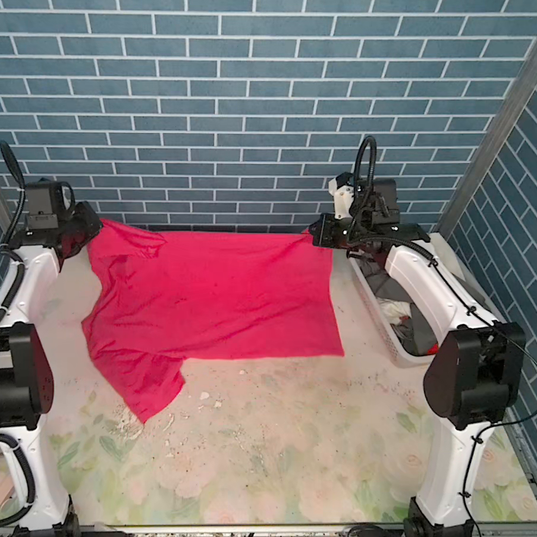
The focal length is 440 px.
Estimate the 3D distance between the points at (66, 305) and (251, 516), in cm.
64.4
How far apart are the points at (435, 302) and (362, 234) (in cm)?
18.7
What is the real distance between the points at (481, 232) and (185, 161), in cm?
74.9
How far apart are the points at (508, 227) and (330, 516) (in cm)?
73.5
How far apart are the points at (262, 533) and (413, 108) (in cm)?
92.3
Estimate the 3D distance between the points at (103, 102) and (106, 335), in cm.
51.5
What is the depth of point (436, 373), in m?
0.566
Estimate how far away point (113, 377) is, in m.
0.954
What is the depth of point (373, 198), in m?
0.725
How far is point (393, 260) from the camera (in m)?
0.673
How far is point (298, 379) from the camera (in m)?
0.980
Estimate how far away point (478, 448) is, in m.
0.588
